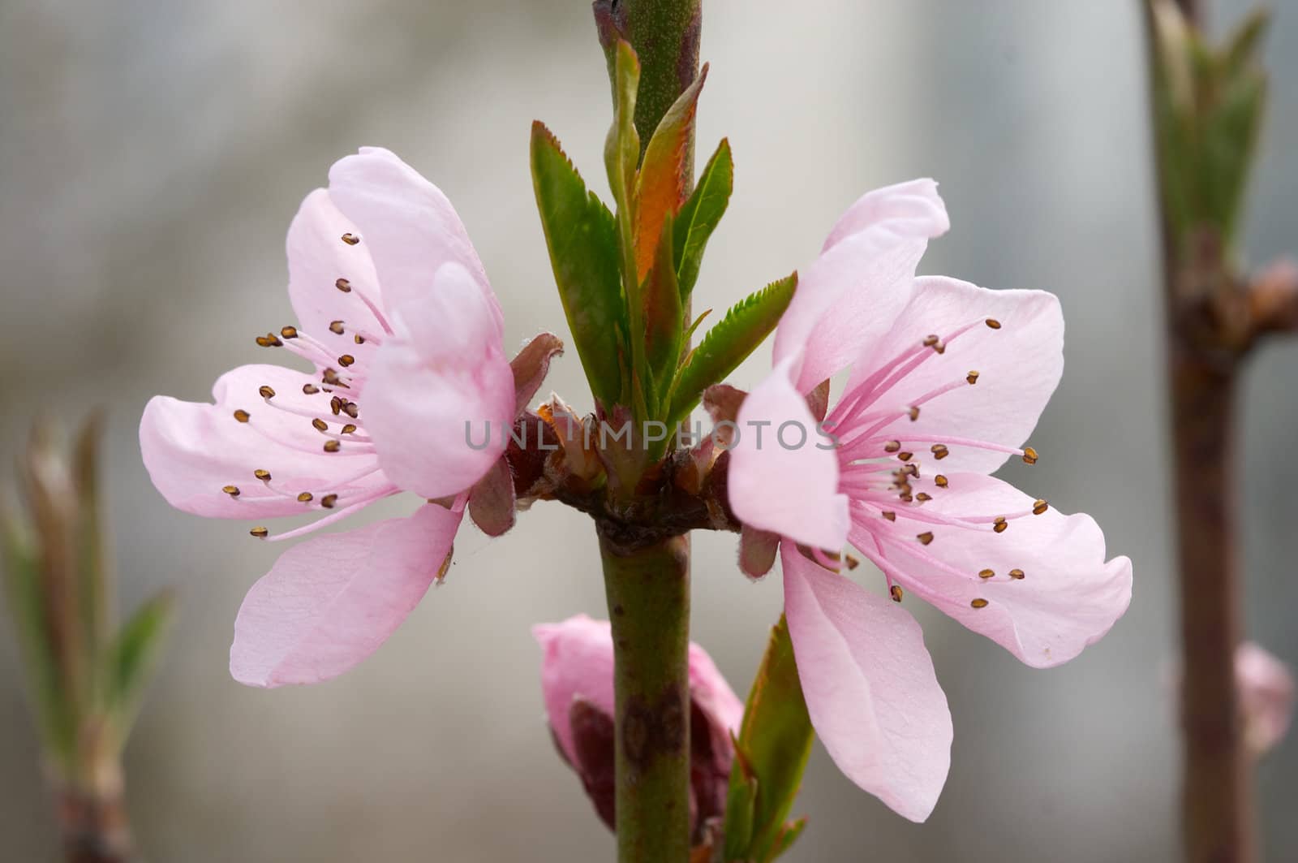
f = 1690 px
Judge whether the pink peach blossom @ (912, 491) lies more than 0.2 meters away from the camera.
no
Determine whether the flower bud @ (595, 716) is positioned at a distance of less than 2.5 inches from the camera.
no
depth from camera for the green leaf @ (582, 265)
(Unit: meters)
0.090 meters
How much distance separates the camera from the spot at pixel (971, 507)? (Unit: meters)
0.099 meters
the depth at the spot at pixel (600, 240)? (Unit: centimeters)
9.0 centimeters
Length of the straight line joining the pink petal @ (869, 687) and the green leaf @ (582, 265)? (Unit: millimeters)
28 millimeters
